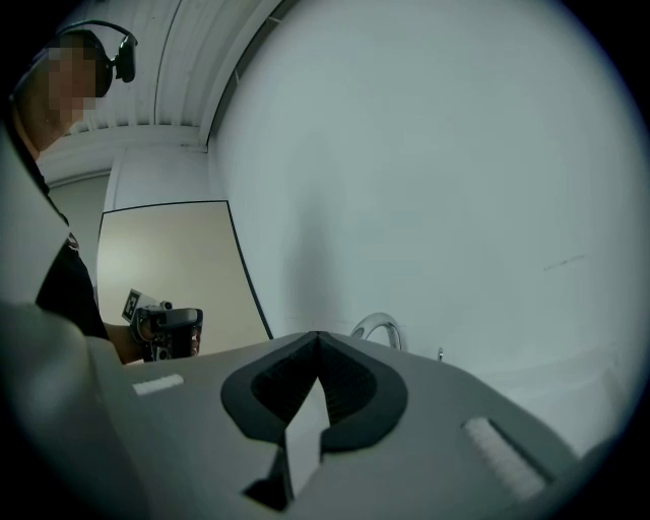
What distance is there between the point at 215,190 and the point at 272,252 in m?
1.086

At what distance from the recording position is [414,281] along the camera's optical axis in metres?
0.293

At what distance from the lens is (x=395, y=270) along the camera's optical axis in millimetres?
319

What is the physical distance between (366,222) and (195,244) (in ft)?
3.241

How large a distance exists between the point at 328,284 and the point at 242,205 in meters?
0.754

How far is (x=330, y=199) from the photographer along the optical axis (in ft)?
1.341

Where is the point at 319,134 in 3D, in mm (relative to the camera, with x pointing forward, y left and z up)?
(388, 5, 368)

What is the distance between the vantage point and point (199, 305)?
695mm

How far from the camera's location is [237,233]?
97.7 cm

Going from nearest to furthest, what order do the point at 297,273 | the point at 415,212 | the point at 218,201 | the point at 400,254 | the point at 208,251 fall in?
the point at 415,212
the point at 400,254
the point at 297,273
the point at 208,251
the point at 218,201

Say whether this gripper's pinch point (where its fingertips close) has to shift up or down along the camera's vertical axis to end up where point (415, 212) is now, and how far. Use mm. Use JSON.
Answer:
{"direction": "up", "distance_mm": 141}

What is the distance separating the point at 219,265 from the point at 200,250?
156mm

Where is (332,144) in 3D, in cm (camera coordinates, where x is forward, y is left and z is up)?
(36.7, -3.2, 31.0)

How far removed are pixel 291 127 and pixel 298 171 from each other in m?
0.189

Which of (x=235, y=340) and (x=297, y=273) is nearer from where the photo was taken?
(x=297, y=273)

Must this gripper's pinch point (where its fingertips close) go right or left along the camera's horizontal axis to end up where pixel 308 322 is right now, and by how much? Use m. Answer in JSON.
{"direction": "left", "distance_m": 0.044}

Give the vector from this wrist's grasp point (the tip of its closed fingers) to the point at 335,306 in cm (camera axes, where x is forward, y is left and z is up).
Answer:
(35.9, -5.3, -9.9)

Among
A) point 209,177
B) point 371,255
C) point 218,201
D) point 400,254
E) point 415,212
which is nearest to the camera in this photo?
point 415,212

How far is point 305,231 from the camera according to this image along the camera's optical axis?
0.505 metres

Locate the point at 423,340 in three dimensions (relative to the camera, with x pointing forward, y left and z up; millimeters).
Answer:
(289, -233, -191)

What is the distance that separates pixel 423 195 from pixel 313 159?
1.084 ft

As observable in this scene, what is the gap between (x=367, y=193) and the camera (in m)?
0.333

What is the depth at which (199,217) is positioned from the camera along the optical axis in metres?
0.862

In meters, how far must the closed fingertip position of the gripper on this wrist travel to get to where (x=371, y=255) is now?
0.286

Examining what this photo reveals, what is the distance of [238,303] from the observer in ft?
2.724

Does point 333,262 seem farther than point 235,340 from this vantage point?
No

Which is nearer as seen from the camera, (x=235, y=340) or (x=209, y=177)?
(x=235, y=340)
